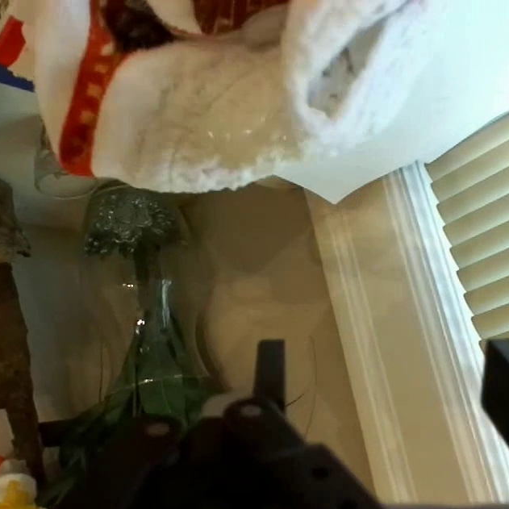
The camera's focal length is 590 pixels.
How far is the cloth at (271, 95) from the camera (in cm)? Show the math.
Real size ≈ 17.6 cm
Edge pixels: (37, 95), (406, 95)
Size in the image = 406 − 37 = 369 px
Depth = focal length × real size ÷ size in the image = 590 × 17.6 ÷ 369 = 28.1 cm
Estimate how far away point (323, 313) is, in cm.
54.5
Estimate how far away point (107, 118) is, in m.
0.284
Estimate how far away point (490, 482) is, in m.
0.418
